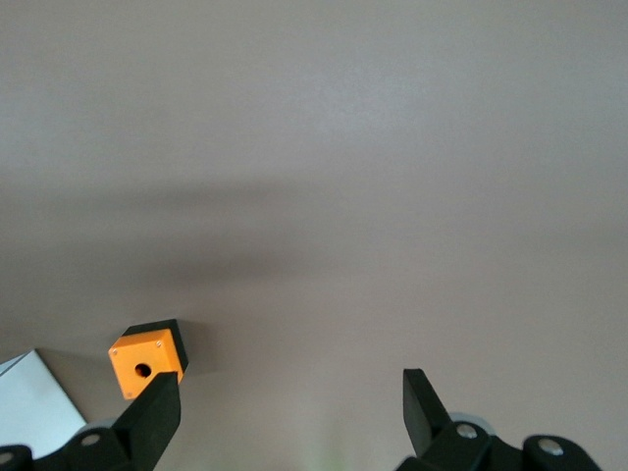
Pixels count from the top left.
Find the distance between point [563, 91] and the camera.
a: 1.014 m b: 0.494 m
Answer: b
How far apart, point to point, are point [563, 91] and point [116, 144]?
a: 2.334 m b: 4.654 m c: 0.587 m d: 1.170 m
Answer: c
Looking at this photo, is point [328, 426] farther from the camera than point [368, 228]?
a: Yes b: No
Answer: a
